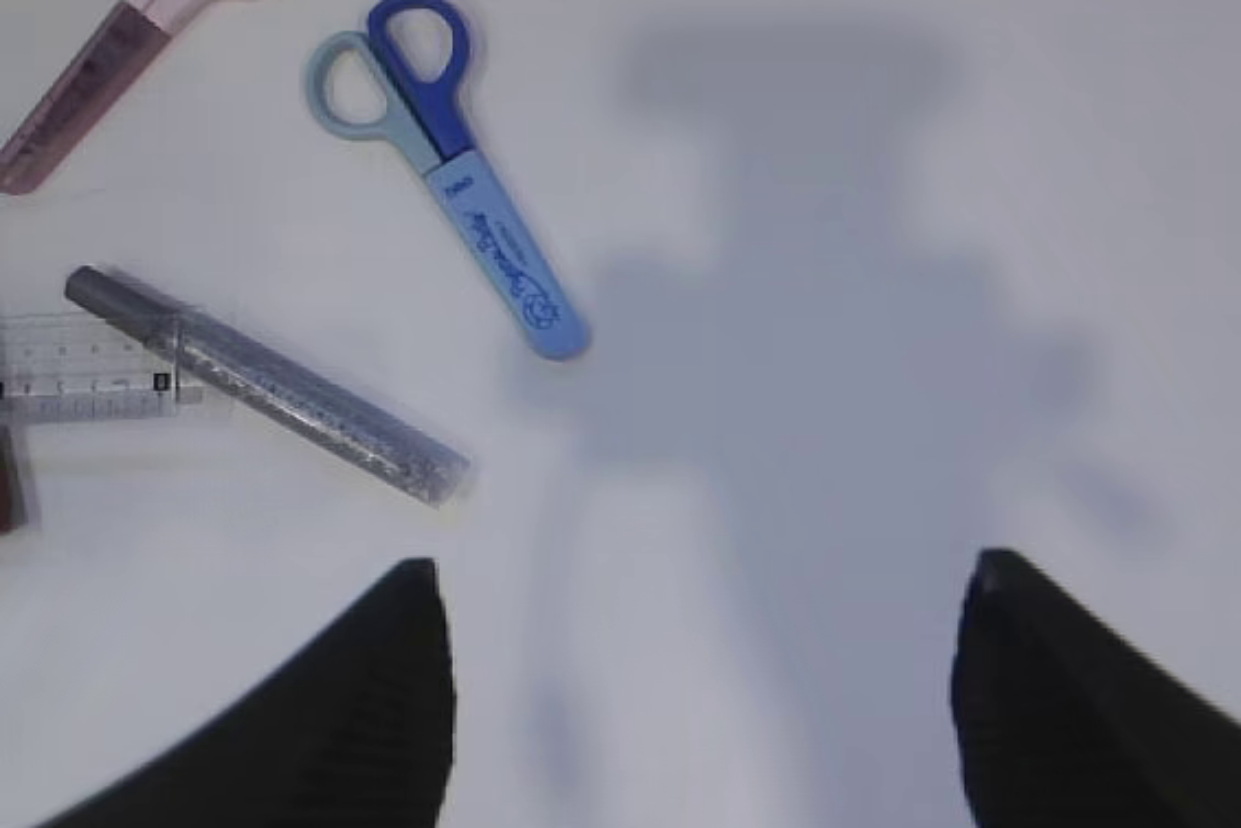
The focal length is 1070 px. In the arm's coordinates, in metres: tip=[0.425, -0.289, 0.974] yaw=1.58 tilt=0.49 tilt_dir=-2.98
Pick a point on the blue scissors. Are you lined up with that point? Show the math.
Blue scissors: pixel (451, 170)
Where the gripper would land: (737, 486)
Error right in the image ≈ -0.084 m
Error up in the image ≈ 0.094 m
Image right, in the arm's axes = (cos(yaw), sin(yaw)) = (cos(1.58), sin(1.58)) = (-0.009, 1.000)
Image up, in the arm's axes = (-sin(yaw), cos(yaw)) = (-1.000, -0.009)
Move = error right × image right + error up × image up = -0.084 × (-0.009, 1.000) + 0.094 × (-1.000, -0.009) = (-0.093, -0.085) m
Goal = tip + move = (0.425, -0.289) + (-0.093, -0.085) = (0.332, -0.374) m
Length of the move = √((-0.093)² + (-0.085)²) = 0.126 m
Lined up (within 0.02 m)? 0.126 ≥ 0.02, so no
